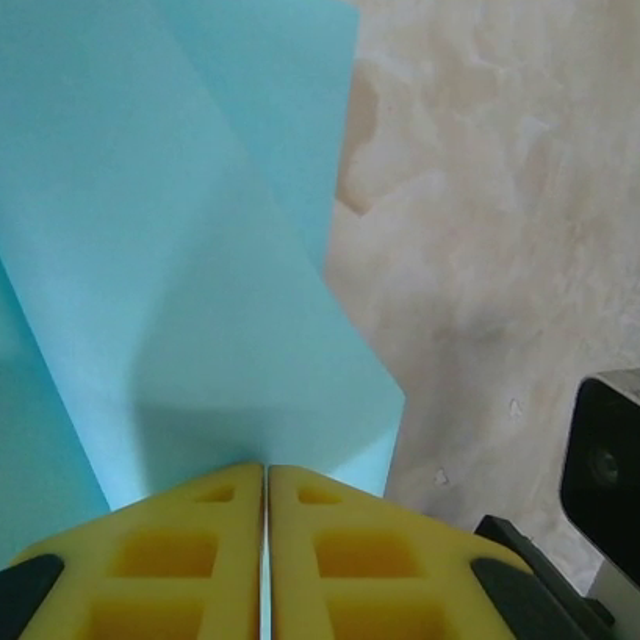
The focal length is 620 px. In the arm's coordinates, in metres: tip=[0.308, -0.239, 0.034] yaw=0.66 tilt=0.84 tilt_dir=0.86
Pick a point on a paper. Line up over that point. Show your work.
Paper: at (86, 202)
Spot straight below the gripper: (184, 444)
Gap right in the image ≈ -0.020 m
Gap up in the image ≈ 0.046 m
Image right, in the arm's axes = (cos(yaw), sin(yaw)) = (cos(0.66), sin(0.66)) = (0.790, 0.613)
Image up, in the arm's axes = (-sin(yaw), cos(yaw)) = (-0.613, 0.790)
Move = gap right × image right + gap up × image up = -0.020 × (0.790, 0.613) + 0.046 × (-0.613, 0.790) = (-0.044, 0.024) m
Goal = tip + move = (0.308, -0.239) + (-0.044, 0.024) = (0.264, -0.215) m
Distance to move = √((-0.044)² + 0.024²) = 0.050 m
Already lined up (within 0.02 m)? 0.050 ≥ 0.02, so no
